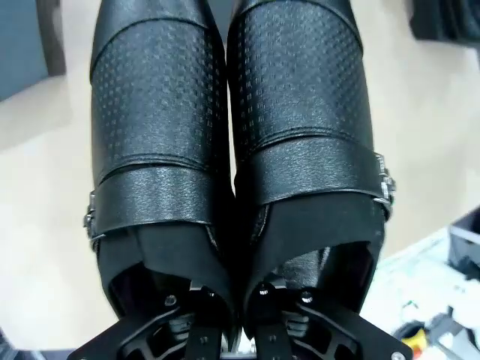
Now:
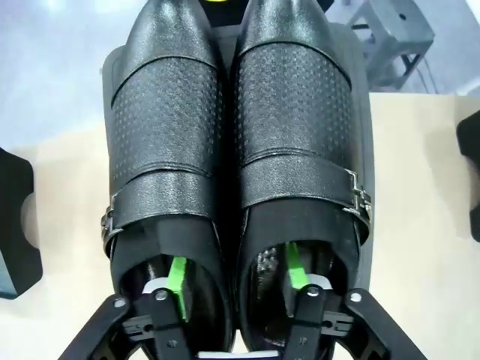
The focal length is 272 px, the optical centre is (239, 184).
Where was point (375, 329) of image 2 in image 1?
on the gripper
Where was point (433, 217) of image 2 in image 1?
[381, 20]
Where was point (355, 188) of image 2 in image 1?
on the gripper
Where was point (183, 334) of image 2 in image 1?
on the gripper
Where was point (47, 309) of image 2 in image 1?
[67, 110]
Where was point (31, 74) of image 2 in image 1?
out of view
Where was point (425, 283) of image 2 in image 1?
[386, 62]
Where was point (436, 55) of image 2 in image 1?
out of view
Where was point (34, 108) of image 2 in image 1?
out of view
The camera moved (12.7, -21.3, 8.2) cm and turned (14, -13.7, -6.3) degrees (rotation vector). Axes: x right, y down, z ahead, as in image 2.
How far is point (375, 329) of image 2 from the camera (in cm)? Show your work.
Match in image 1: it moves with the camera, so can't triangulate
Depth ≈ 7.6 cm
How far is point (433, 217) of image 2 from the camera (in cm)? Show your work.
Match in image 1: (381, 20)
Lens distortion: too large to triangulate
Depth ≈ 28.3 cm
